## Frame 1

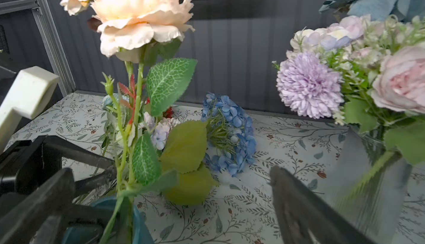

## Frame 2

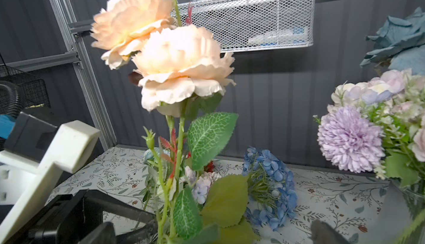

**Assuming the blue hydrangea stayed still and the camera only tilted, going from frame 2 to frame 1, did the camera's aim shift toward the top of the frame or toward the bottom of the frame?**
toward the bottom of the frame

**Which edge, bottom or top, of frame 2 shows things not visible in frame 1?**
top

